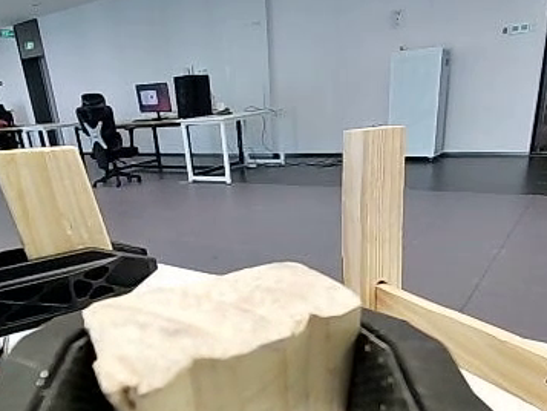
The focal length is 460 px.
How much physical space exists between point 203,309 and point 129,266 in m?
0.141

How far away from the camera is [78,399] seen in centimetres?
7.0

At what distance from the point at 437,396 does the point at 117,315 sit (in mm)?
55

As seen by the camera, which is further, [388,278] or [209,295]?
[388,278]

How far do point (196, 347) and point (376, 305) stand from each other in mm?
220

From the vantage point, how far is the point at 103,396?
78 millimetres

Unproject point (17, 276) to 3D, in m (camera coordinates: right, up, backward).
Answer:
(-0.111, -0.030, -0.192)

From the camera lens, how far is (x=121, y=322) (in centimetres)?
7.9

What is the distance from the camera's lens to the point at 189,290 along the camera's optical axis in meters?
0.091

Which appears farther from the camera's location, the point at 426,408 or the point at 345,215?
the point at 345,215

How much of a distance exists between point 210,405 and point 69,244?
0.177 metres

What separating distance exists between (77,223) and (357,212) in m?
0.150

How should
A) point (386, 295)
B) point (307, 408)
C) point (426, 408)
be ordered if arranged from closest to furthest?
1. point (426, 408)
2. point (307, 408)
3. point (386, 295)

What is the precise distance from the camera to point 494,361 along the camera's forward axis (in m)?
0.230

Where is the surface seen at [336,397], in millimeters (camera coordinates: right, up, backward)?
(12, -37, -86)

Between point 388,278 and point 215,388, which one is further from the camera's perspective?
point 388,278

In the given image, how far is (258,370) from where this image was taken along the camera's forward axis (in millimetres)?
74

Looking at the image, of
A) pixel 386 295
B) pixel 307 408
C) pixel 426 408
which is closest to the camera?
pixel 426 408

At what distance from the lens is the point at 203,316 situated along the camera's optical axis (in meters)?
0.081

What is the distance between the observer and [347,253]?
28.0 centimetres

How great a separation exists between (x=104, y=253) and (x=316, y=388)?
0.533 ft

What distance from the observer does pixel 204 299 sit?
8.7 centimetres

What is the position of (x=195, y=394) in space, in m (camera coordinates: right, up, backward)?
(-0.012, -0.030, -0.070)
